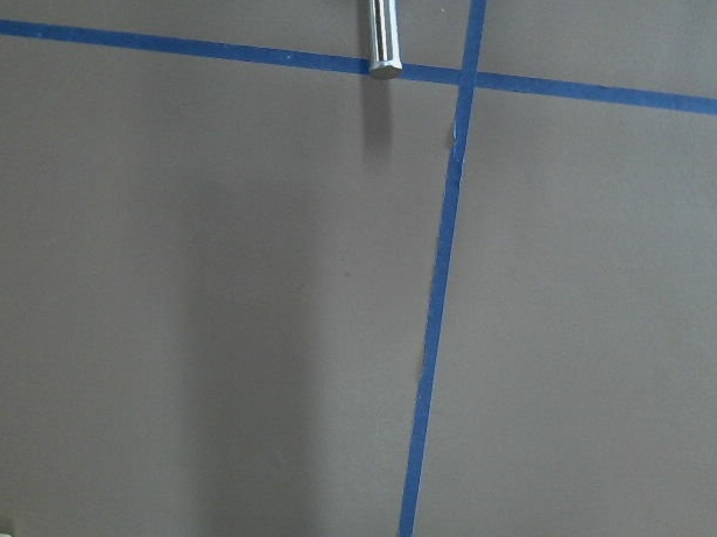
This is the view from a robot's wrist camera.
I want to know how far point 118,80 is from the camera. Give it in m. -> Depth: 0.360 m.
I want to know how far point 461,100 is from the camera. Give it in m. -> Depth: 0.354 m.
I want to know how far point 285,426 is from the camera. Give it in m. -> Depth: 0.375 m.
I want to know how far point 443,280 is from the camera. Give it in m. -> Depth: 0.364 m.
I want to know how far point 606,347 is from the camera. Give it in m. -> Depth: 0.364 m.
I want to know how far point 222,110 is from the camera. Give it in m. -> Depth: 0.360 m.
